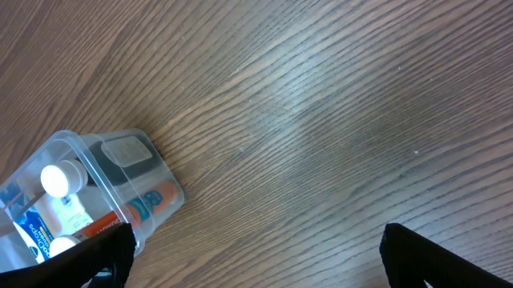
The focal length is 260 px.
> How far left or right should I steer the arm to line up with the white cap at column 65, row 174 (cm)? Use signs: + is right.
-15.7
> Estimate how much forward motion is left before the fingertips come level with the white cap at column 65, row 174. Report lengths in cm.
11.1
